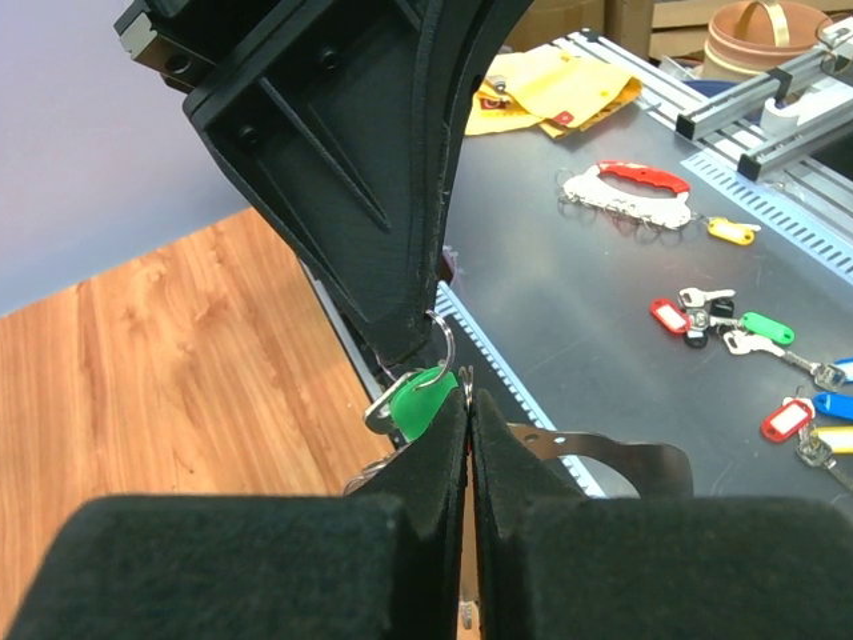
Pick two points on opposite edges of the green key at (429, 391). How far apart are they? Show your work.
Physical size ≈ 2.1 cm
Endpoints: (396, 425), (450, 371)
Apparent size = sqrt((450 - 396)^2 + (425 - 371)^2) = 76 px
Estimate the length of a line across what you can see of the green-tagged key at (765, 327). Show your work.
Physical size ≈ 4.9 cm
Endpoints: (742, 317), (793, 339)
Apparent size = sqrt((793 - 742)^2 + (339 - 317)^2) = 56 px
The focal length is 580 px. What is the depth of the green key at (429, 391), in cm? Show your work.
Distance = focal length * physical size / apparent size = 580 * 2.1 / 76 = 16.0 cm
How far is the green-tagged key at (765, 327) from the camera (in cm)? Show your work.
Distance = focal length * physical size / apparent size = 580 * 4.9 / 56 = 50.8 cm
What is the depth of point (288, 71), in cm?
14.3
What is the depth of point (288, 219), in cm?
15.3
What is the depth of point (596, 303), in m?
0.597
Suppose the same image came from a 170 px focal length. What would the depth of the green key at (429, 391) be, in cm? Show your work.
Distance = focal length * physical size / apparent size = 170 * 2.1 / 76 = 4.7 cm
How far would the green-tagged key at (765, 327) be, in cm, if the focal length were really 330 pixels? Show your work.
Distance = focal length * physical size / apparent size = 330 * 4.9 / 56 = 28.9 cm
